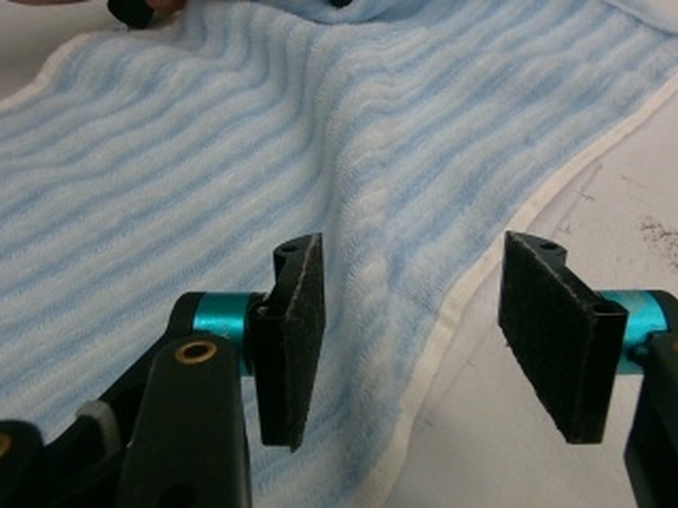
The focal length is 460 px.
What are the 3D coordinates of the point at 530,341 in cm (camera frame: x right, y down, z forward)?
(3.8, 1.7, 8.9)

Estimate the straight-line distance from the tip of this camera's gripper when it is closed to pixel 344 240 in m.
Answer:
0.07

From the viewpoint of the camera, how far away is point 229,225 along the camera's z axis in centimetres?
18.5

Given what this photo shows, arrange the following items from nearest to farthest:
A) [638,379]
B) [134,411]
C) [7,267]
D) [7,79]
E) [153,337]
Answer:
[134,411]
[638,379]
[153,337]
[7,267]
[7,79]

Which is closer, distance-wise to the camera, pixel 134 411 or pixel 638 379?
pixel 134 411

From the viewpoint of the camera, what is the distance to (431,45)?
26.7 centimetres

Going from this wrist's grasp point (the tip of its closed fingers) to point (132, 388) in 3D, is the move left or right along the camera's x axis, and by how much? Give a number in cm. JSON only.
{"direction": "left", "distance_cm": 4.5}

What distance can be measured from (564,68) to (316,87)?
137 millimetres

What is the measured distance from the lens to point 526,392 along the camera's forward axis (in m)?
0.14

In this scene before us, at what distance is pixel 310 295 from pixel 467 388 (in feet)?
0.24

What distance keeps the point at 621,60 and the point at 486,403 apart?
8.85 inches

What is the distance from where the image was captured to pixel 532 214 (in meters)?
0.18

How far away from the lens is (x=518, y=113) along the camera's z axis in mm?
224

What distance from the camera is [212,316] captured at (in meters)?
0.08

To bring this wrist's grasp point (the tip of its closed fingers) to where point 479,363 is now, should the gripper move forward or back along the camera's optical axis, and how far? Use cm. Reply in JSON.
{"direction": "forward", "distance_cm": 3.2}

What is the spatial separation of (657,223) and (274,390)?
17.4 cm

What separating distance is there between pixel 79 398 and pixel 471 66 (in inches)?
9.38

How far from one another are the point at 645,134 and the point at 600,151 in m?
0.03

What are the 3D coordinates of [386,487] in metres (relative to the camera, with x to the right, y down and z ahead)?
(0.013, 0.063, 0.123)

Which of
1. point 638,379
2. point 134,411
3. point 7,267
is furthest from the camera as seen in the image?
point 7,267

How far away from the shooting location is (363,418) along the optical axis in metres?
0.14

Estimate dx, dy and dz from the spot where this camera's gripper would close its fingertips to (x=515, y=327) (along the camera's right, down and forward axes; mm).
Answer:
(22, 9, -16)

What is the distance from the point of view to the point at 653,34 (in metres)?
0.27

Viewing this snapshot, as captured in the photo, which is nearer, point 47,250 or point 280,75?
point 47,250

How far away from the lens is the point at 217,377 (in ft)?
0.20

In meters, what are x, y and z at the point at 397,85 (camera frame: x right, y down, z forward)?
(0.031, -0.089, 0.242)

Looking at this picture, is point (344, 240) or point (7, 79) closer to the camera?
point (344, 240)
